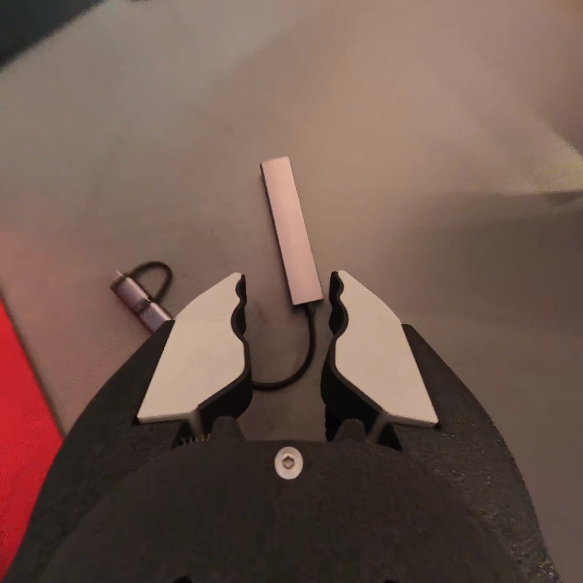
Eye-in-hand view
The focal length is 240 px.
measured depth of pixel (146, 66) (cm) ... 20.6
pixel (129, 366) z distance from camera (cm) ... 7.3
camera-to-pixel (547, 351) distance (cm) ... 14.3
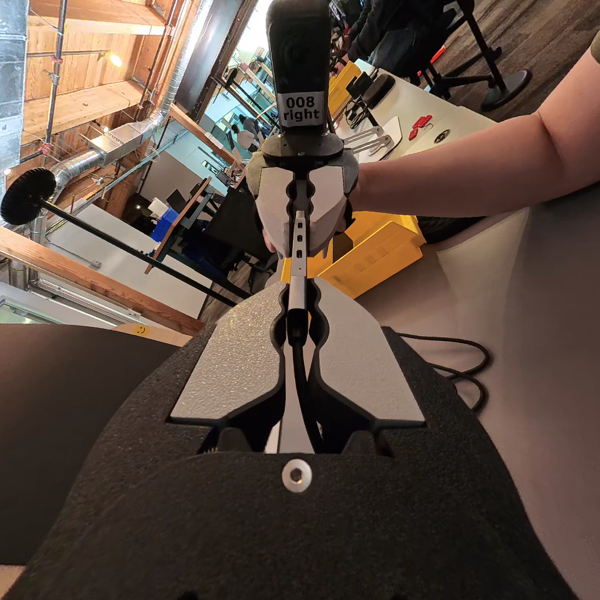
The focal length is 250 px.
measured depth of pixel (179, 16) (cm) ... 402.3
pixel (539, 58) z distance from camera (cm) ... 145.6
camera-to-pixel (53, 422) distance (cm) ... 34.8
